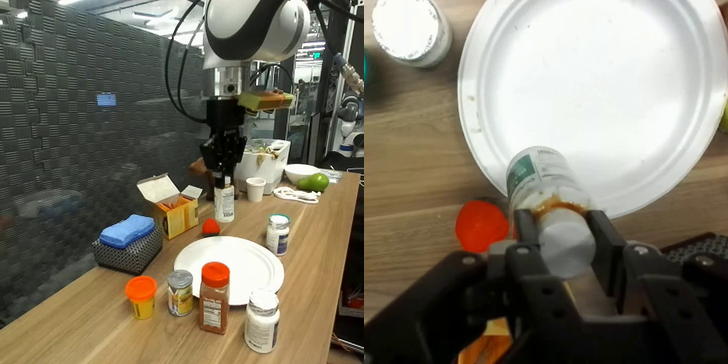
For the log: distance between the white plate located at x=598, y=96 and the point at x=388, y=278? Tell me briefly. Best guess: 25.7 cm.
Estimate how far from the lens the white plate located at x=598, y=96 is. Tell me briefly. I'd say 32.5 cm.
closest to cam between the point at x=631, y=291 and the green-labelled bottle located at x=539, y=174? Tell me briefly. The point at x=631, y=291 is nearer the lens.
The point at x=532, y=144 is less than 80 cm from camera, true? Answer yes or no. yes
Nearer to camera: the point at x=686, y=49, or the point at x=683, y=243? Tell me briefly. The point at x=686, y=49 is nearer.
Camera-to-point at x=388, y=278 range? Tell me briefly. About 34.2 cm from the camera.
I want the one farther from the camera, the point at x=390, y=214 or the point at x=589, y=211. Tell me briefly. The point at x=390, y=214 is further away.
